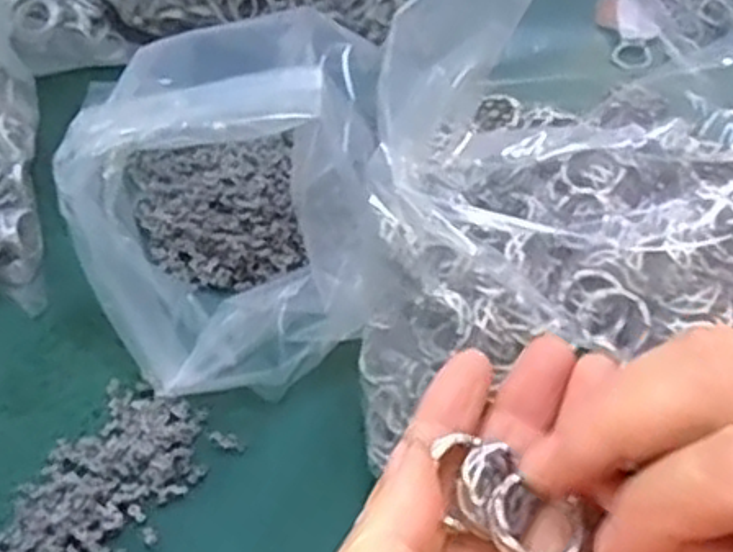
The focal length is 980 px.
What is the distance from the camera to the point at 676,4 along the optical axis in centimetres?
58.3

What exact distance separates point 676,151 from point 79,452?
0.257m

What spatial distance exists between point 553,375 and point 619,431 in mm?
53

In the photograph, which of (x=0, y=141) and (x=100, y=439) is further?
(x=0, y=141)

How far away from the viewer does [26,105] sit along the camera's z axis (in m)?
0.475

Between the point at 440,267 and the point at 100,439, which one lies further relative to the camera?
the point at 100,439

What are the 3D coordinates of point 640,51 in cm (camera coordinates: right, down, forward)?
(15.7, -12.8, 56.2)

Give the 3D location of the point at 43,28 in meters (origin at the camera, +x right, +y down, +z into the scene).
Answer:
(-0.175, -0.134, 0.528)

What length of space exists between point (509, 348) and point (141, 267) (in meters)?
0.157

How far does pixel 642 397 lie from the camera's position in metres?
0.212

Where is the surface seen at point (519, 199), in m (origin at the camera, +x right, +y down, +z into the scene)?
(0.055, -0.028, 0.356)

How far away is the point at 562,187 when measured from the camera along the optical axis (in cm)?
35.4

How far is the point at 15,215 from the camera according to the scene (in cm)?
43.6

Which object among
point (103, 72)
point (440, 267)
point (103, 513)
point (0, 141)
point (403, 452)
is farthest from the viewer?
point (103, 72)

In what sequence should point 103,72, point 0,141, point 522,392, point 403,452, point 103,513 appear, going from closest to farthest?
point 403,452 → point 522,392 → point 103,513 → point 0,141 → point 103,72

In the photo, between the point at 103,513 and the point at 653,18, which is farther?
the point at 653,18

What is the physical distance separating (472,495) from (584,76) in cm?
36.4

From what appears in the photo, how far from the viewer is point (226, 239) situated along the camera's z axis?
0.447 metres

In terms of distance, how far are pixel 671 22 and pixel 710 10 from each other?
26 millimetres

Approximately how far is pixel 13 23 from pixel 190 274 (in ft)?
0.631

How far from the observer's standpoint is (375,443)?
1.213 feet

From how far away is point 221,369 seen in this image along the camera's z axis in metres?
0.420

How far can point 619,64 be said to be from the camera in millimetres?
557
